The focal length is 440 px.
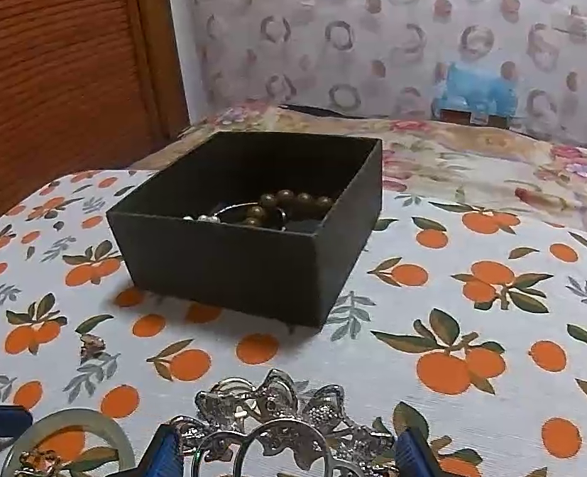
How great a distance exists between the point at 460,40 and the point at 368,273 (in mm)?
1934

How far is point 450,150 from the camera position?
120.2cm

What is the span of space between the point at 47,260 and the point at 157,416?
0.202 meters

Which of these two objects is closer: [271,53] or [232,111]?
[232,111]

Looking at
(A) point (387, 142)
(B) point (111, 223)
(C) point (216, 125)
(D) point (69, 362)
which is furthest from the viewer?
(C) point (216, 125)

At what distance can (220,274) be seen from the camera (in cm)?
22.5

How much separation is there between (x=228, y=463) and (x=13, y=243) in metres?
0.323

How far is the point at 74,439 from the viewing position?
172mm

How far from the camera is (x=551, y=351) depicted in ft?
0.623

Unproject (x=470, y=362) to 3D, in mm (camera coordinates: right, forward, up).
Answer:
(85, 191, -56)

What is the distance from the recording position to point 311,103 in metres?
2.182

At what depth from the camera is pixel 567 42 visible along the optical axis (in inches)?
60.58

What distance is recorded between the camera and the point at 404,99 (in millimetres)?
2009

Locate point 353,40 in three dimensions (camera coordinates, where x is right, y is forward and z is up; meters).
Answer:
(0.282, 1.939, 0.965)

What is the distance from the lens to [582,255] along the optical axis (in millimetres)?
253

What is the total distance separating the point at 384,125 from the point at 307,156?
1.130 metres

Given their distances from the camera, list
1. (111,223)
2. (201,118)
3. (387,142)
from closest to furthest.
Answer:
(111,223), (387,142), (201,118)

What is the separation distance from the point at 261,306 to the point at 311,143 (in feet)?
0.426

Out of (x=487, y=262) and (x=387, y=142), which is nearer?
(x=487, y=262)

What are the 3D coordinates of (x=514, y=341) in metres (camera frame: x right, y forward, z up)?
(0.113, 0.199, -0.048)

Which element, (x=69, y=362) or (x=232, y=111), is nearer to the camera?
(x=69, y=362)

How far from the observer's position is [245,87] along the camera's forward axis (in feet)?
7.399

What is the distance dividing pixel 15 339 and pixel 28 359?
28 mm
